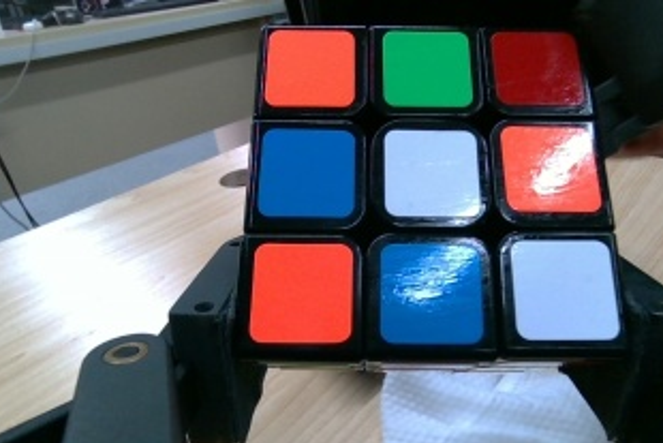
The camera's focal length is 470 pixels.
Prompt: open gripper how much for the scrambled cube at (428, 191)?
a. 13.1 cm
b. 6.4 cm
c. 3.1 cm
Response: b

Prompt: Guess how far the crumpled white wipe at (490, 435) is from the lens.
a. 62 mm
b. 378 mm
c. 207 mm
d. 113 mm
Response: c

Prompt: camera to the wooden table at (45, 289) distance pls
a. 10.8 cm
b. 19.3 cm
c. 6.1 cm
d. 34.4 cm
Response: d

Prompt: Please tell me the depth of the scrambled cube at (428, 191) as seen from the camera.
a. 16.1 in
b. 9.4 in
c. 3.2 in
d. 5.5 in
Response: c

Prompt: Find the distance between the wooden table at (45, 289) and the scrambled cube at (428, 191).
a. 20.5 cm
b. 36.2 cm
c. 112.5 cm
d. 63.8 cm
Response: b

